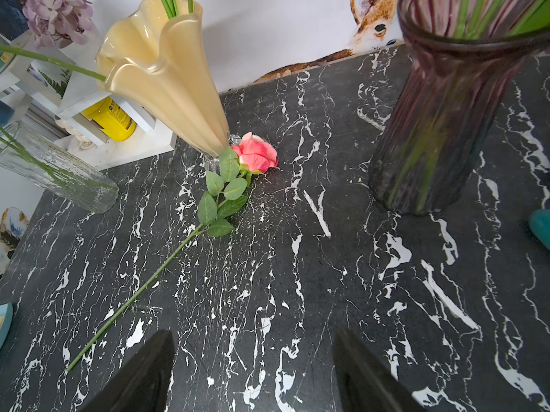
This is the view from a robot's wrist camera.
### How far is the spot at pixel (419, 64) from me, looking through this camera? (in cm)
17.3 cm

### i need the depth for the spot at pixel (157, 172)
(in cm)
48.8 cm

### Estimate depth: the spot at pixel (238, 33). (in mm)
463 mm

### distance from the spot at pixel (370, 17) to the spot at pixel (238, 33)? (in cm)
24.6 cm

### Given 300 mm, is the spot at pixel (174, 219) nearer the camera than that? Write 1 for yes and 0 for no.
0

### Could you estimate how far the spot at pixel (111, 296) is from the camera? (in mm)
388 mm

